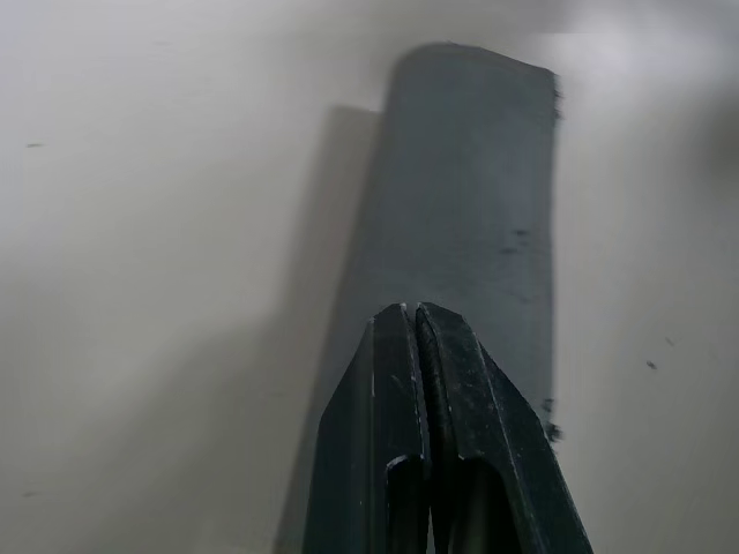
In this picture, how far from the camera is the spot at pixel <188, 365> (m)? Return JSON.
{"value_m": 0.123}
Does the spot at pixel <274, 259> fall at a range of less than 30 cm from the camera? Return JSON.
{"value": true}
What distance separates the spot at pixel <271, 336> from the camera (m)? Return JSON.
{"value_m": 0.131}
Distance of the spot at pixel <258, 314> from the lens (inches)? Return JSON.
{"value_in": 5.3}
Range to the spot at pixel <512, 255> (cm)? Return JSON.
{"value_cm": 12.7}
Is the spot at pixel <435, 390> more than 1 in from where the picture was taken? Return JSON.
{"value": true}
